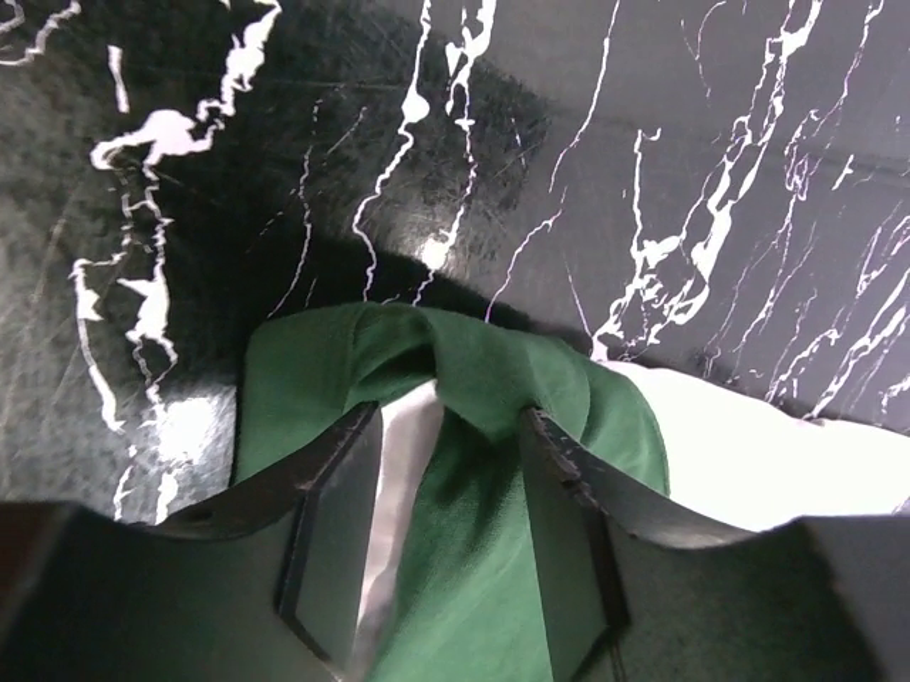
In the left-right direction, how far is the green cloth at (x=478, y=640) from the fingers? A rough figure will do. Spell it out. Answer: Right one centimetre
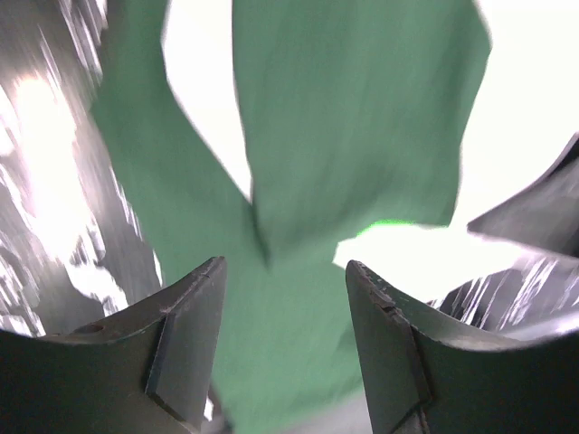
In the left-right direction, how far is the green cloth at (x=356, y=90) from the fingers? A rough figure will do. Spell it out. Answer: Right five centimetres
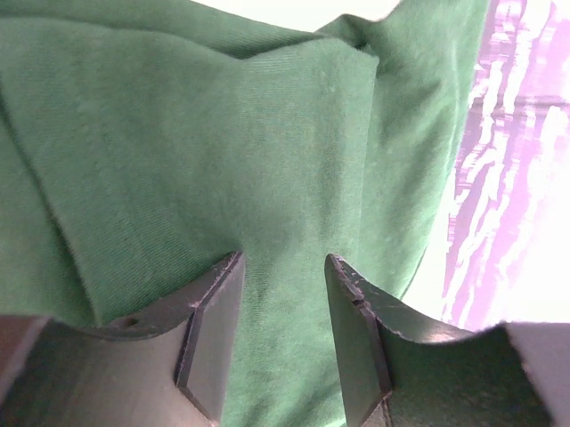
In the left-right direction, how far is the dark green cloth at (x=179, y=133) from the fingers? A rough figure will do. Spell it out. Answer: Left three centimetres
